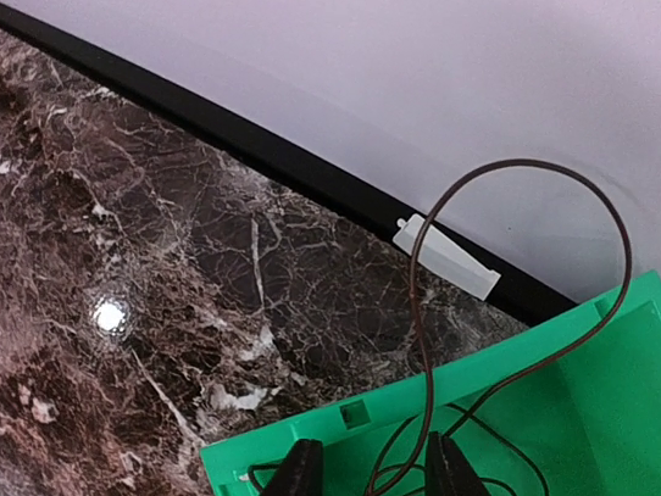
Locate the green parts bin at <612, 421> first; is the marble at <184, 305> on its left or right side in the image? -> left
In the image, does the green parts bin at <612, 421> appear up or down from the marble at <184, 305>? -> down
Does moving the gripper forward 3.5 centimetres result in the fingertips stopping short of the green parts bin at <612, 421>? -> yes
